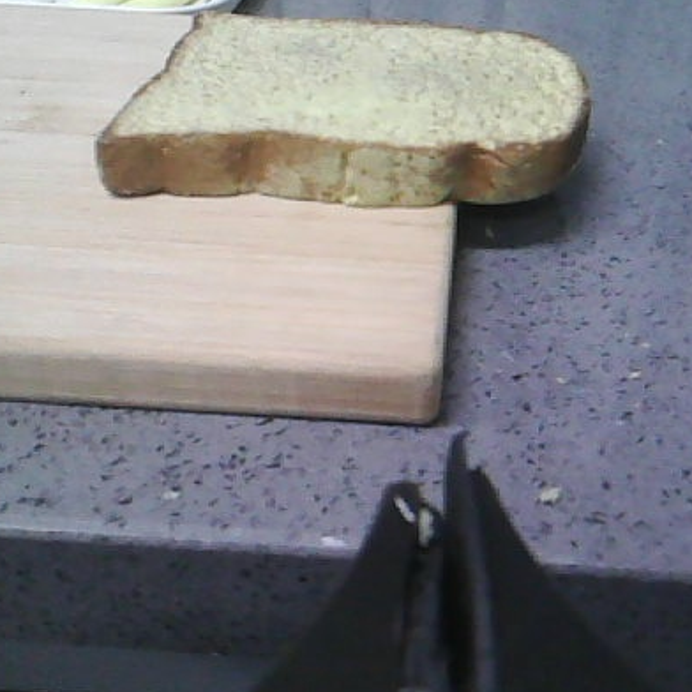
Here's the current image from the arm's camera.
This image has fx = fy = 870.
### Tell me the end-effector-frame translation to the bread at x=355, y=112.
left by 2.5cm, up by 3.3cm and forward by 17.5cm

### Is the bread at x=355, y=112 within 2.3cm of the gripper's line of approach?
no

